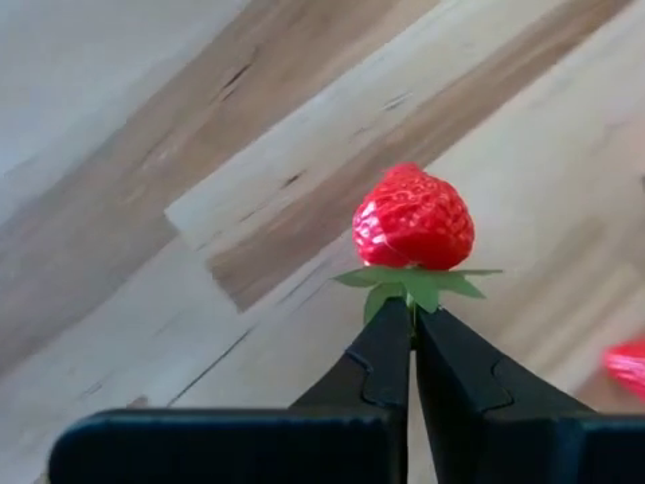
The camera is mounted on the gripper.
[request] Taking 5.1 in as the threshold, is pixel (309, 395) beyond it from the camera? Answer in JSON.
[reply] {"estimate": false}
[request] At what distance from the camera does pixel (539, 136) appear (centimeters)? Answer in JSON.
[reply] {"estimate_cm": 14.7}
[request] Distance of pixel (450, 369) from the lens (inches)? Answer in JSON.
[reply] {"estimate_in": 2.6}
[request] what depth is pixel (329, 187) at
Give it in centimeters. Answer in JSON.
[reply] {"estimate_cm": 14.9}
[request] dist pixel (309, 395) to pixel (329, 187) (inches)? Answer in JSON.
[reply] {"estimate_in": 3.8}
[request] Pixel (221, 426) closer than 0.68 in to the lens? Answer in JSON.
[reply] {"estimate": false}
